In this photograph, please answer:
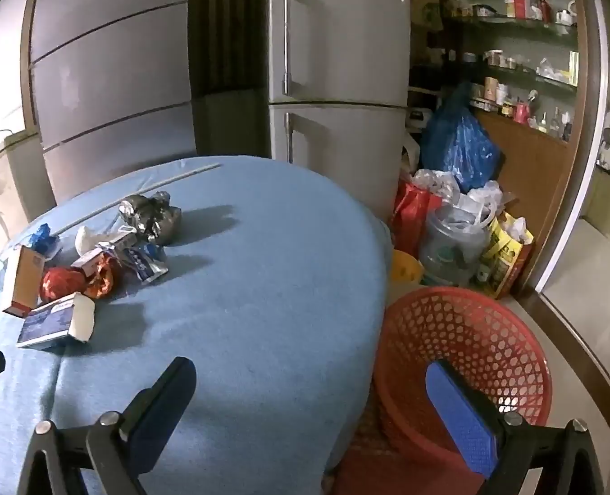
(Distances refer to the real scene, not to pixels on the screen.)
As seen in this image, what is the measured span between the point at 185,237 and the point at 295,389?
0.261 metres

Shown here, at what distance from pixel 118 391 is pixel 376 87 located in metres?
1.030

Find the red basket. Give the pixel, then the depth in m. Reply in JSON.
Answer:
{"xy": [462, 344], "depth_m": 0.344}

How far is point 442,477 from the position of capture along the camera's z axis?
224 mm

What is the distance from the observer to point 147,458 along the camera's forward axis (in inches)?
2.14

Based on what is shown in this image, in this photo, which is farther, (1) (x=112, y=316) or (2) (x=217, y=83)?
(2) (x=217, y=83)

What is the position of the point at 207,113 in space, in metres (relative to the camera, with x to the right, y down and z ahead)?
(-0.505, -0.709, 1.261)

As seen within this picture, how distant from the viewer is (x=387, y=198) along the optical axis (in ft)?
3.616

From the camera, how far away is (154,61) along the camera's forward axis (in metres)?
0.574

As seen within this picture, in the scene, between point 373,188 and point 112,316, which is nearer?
point 112,316

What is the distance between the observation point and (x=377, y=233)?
361 mm

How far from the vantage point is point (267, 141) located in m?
0.899

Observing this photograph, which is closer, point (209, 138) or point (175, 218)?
point (175, 218)

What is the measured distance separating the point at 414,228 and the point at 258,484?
1091mm

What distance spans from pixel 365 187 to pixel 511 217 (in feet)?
2.401

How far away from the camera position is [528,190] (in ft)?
3.003

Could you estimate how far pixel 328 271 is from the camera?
0.288 meters

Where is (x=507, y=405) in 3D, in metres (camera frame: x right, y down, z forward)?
(0.270, 0.200, 0.246)
